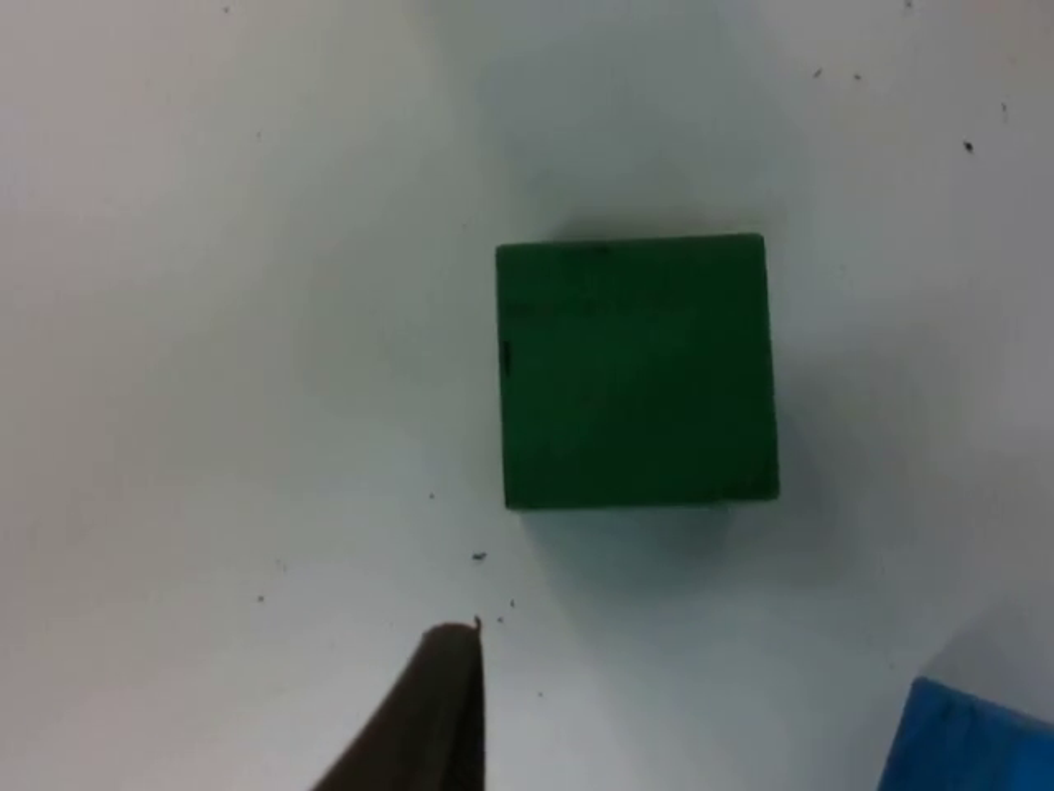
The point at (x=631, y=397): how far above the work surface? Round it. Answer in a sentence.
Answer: Its height is 0.05 m.
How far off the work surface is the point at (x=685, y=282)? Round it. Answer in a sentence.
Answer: Its height is 0.05 m.
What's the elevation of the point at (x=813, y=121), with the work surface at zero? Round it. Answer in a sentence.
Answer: Its height is 0.00 m.
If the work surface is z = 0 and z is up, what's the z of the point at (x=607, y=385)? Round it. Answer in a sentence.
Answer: It's 0.05 m up.
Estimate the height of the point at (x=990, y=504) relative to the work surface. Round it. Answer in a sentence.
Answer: Its height is 0.00 m.
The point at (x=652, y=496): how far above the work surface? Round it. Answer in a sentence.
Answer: It's 0.05 m up.
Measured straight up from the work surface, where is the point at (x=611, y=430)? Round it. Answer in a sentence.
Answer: It's 0.05 m up.
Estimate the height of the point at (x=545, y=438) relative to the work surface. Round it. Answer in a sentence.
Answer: Its height is 0.05 m.
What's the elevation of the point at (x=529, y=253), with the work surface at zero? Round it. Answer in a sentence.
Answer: Its height is 0.05 m.
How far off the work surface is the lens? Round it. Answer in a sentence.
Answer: The camera is at 0.23 m.
